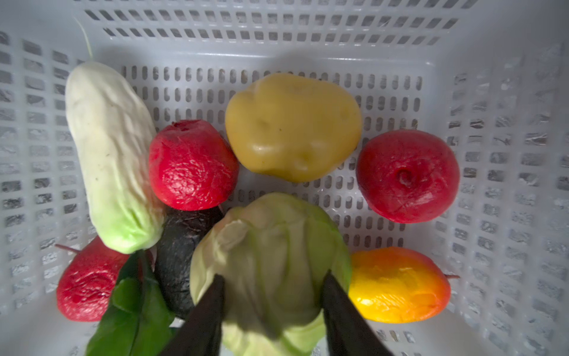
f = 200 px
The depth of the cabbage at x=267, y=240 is 95 mm.
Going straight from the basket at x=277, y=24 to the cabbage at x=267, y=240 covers 131 mm.
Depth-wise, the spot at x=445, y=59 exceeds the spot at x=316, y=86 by 30 mm.
